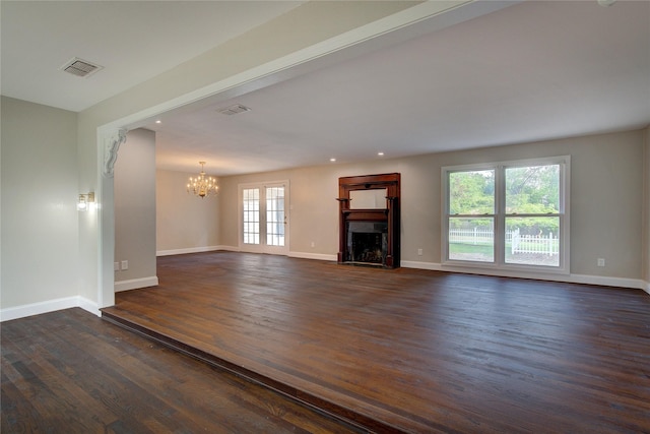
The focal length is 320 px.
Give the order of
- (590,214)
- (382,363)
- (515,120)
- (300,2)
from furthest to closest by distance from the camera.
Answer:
(590,214) → (515,120) → (382,363) → (300,2)

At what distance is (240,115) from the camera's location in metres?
4.12

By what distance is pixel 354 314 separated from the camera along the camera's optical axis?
370 cm

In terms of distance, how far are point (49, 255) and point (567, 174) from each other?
7.82 metres

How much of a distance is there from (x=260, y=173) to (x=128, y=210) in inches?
202

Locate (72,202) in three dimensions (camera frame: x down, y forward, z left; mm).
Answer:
(-188, 4188, 3341)

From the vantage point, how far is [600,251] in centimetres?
517

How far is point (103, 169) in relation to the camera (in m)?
3.80

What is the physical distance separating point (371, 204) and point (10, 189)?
611 cm

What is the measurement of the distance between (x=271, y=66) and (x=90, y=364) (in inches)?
110

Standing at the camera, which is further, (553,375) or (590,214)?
(590,214)

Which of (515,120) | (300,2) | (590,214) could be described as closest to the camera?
(300,2)

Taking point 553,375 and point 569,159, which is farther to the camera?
point 569,159

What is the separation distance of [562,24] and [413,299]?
3313 millimetres

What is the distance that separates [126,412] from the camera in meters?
2.00

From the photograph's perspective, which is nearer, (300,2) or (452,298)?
(300,2)

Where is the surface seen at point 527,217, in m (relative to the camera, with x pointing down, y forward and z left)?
(0.00, 5.77, -3.70)

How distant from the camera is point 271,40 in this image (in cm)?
222

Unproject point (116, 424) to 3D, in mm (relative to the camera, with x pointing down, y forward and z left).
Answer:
(1236, 1887, 1245)

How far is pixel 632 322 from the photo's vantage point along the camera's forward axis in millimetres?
3385

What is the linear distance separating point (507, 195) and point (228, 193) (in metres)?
8.08

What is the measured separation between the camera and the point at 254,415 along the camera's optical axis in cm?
196

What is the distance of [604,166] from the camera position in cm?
514
